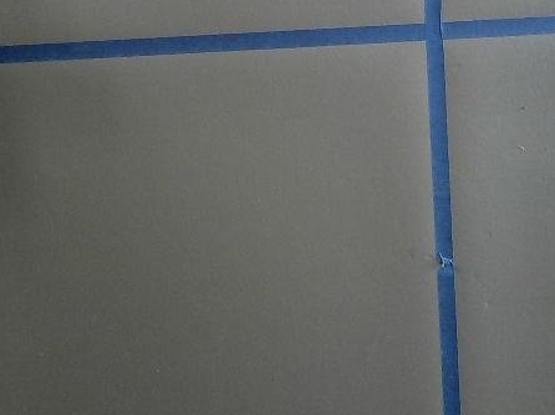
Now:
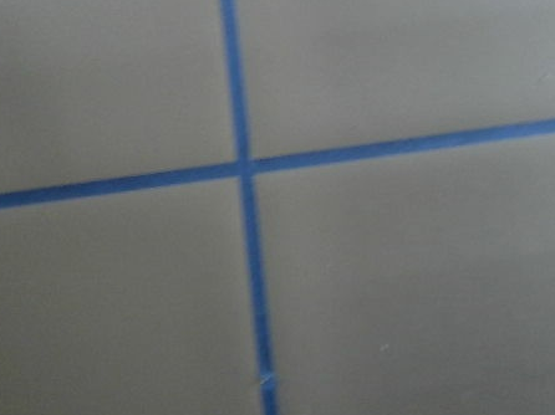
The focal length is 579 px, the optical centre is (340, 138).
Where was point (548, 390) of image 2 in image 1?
out of view
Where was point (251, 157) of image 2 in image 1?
[443, 20]
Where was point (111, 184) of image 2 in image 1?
[287, 40]
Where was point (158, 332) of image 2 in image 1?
[331, 205]
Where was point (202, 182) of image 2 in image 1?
[387, 44]
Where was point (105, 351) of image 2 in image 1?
[274, 220]
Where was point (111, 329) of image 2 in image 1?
[281, 199]
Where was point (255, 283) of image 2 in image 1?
[439, 161]
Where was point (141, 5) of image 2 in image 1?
out of view
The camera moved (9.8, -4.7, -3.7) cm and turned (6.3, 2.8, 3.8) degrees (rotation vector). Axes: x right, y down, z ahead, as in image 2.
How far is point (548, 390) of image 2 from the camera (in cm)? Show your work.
Same point in image 1: out of view, so can't triangulate
Depth: about 38.0 cm
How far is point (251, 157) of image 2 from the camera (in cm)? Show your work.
Same point in image 1: (443, 20)
Lens distortion: small
Corrected for the turn = (443, 20) rotated by (-6.3, -2.8, -3.8) degrees = (407, 80)
Disparity in x = 407 - 251 = 156 px
Pixels from centre = 407 - 340 = 67 px
Depth = (focal length * move right - pixels from centre * move ahead) / disparity = (579 * 9.8 - 67 * (-3.7)) / 156 = (5674.2 - (-247.9)) / 156 = 5922.1 / 156 = 38.0 cm
